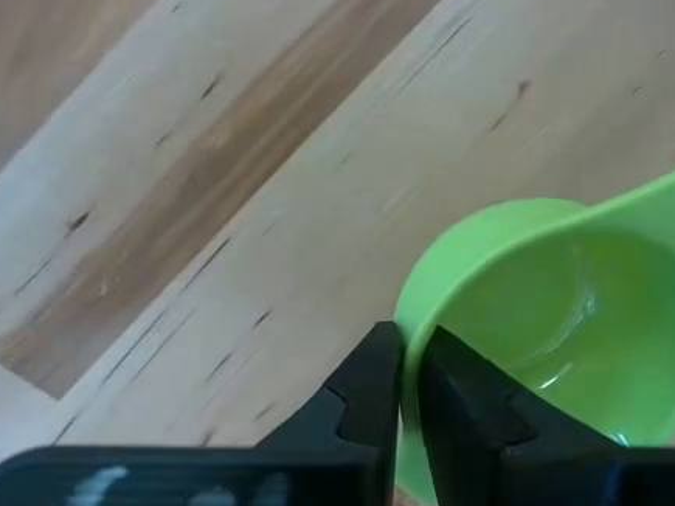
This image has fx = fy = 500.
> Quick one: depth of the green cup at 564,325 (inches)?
Roughly 4.8 in from the viewpoint.
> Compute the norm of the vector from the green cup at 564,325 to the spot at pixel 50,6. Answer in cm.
Estimated: 13.8 cm.
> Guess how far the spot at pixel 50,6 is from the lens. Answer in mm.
Looks like 110 mm.
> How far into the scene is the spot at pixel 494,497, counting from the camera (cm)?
Depth: 6.0 cm.
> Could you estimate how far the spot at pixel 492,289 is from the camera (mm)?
118 mm or so.
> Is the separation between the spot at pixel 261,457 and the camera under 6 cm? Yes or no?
yes
